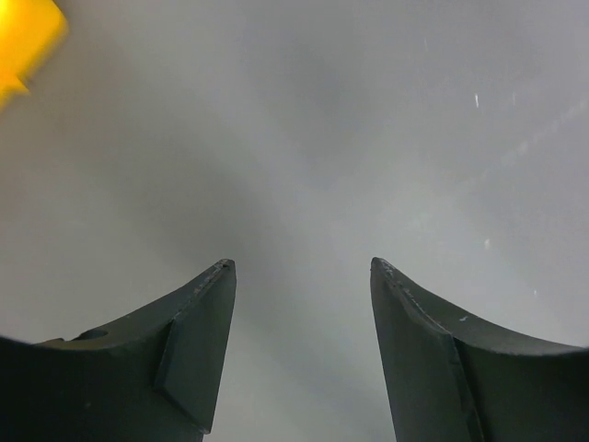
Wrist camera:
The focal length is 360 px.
<question>Left or right: which way must the jaws travel to line up with the yellow tray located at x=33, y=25?</question>
<answer>left</answer>
<question>What's the distance to the yellow tray from the camera position, in centimetres? Round it. Digits only.</question>
<answer>20</answer>
